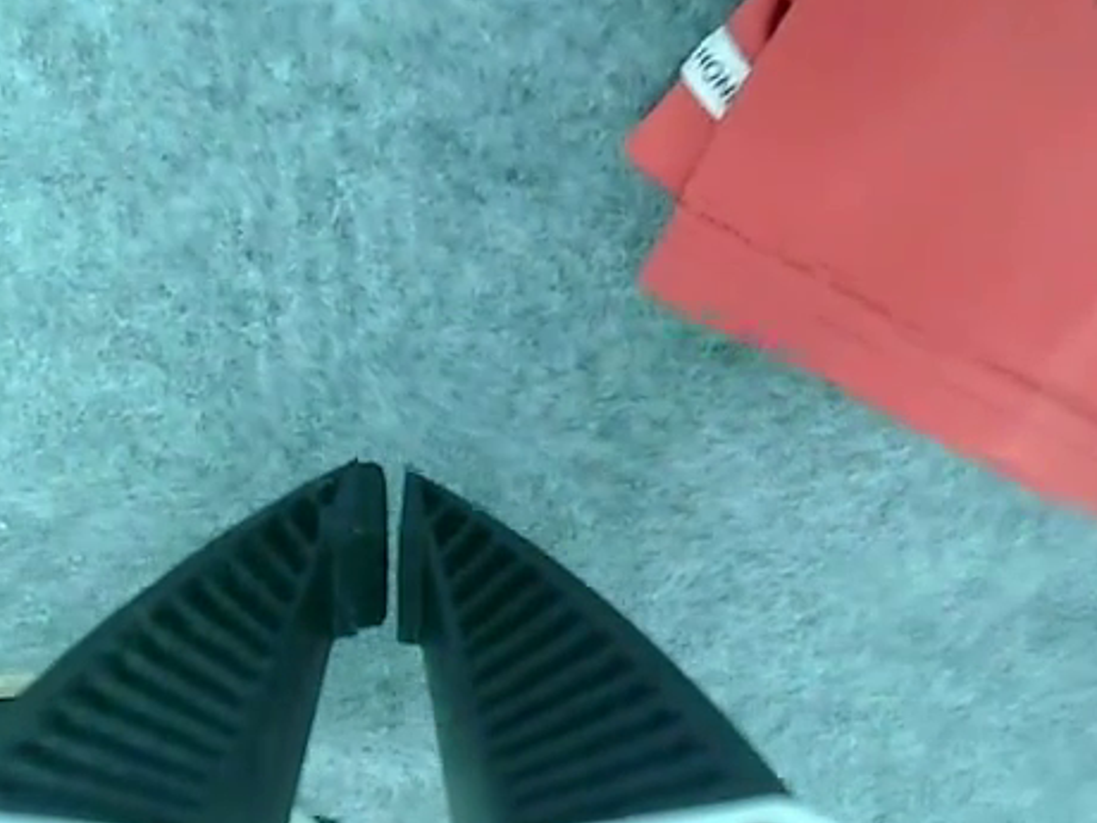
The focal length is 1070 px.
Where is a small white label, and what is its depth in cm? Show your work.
Location: (719, 70)
Opposite edges: (694, 97), (739, 51)
Span in pixels = √((739 - 694)² + (97 - 51)²) = 64 px
Real span ≈ 1.1 cm
Distance from the camera = focal length × real span / span in pixels = 1070 × 1.1 / 64 = 18.4 cm
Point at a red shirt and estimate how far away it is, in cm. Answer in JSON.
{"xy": [1007, 153], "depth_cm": 19.3}
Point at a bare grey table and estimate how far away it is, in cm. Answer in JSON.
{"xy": [32, 106], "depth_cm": 21.4}
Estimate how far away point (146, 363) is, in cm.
23.3
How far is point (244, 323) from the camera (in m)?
0.23
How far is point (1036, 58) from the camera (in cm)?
18.8
